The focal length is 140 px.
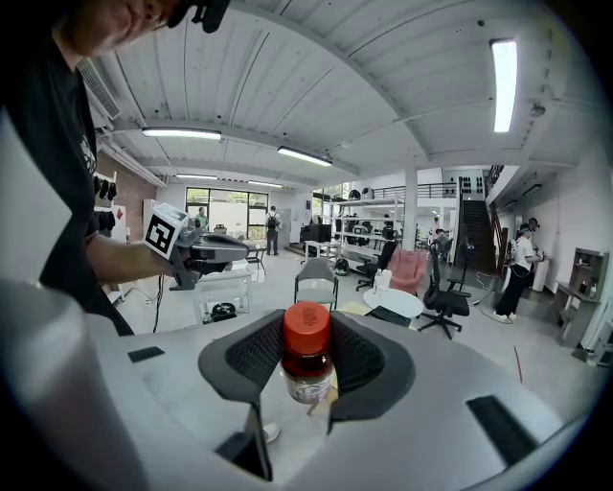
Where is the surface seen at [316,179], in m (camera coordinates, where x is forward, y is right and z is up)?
(5.185, 0.348, 2.317)

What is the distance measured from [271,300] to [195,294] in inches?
56.99

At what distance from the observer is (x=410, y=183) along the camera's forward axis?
271.0cm

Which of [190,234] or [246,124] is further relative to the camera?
[246,124]

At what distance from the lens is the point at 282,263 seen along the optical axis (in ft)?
14.554

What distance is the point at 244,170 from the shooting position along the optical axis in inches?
154.16

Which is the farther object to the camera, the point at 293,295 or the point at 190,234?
the point at 293,295

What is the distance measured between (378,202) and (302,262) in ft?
9.248

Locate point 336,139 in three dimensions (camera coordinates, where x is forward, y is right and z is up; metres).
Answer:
(2.427, 0.565, 1.962)

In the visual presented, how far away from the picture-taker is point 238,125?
1928 millimetres

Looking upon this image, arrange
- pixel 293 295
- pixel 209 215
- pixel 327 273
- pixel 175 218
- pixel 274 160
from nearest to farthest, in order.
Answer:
1. pixel 175 218
2. pixel 327 273
3. pixel 293 295
4. pixel 274 160
5. pixel 209 215

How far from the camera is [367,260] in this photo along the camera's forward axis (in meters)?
2.523

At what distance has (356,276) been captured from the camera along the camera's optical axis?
3392 mm

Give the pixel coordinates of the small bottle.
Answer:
[307,364]

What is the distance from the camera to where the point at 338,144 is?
8.402 ft

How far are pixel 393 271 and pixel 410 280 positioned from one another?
0.361 m

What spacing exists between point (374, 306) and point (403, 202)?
9.514 feet

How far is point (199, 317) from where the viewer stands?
1.031 meters
